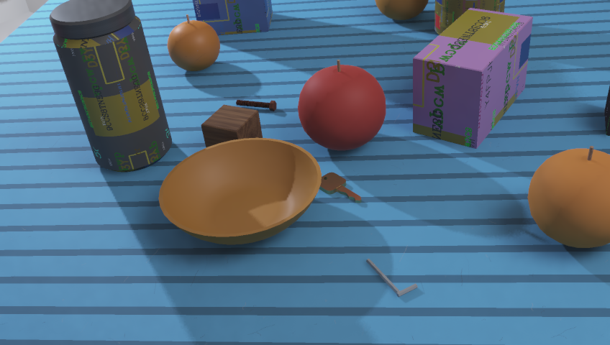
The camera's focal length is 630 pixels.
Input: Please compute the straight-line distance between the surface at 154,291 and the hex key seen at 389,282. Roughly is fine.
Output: 7 inches
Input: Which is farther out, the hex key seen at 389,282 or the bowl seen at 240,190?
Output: the bowl
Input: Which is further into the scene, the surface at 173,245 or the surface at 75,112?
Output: the surface at 75,112
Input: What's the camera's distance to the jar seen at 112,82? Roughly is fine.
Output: 20 inches
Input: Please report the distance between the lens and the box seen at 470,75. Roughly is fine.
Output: 20 inches
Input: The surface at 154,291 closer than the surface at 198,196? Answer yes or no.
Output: yes
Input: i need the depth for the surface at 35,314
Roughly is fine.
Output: 17 inches
